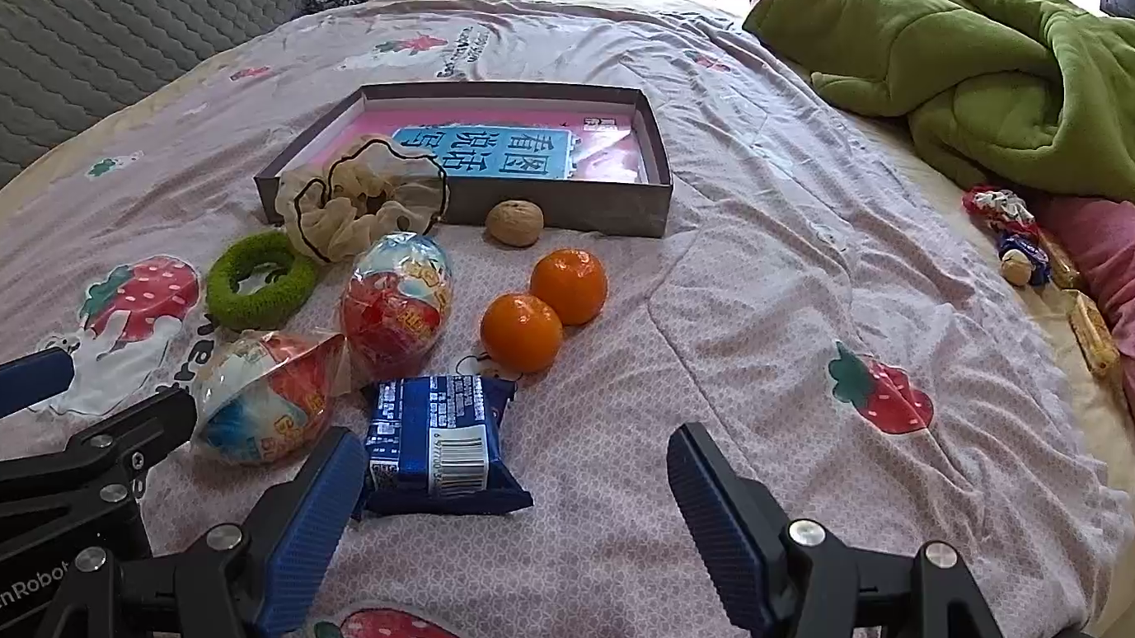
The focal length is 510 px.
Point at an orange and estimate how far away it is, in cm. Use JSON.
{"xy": [521, 330], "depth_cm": 22.7}
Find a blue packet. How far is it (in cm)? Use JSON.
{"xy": [433, 430], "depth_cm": 18.6}
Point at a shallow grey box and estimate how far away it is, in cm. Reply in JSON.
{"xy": [571, 204], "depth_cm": 31.9}
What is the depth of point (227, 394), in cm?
16.7
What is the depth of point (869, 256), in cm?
30.1
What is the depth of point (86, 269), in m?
0.29
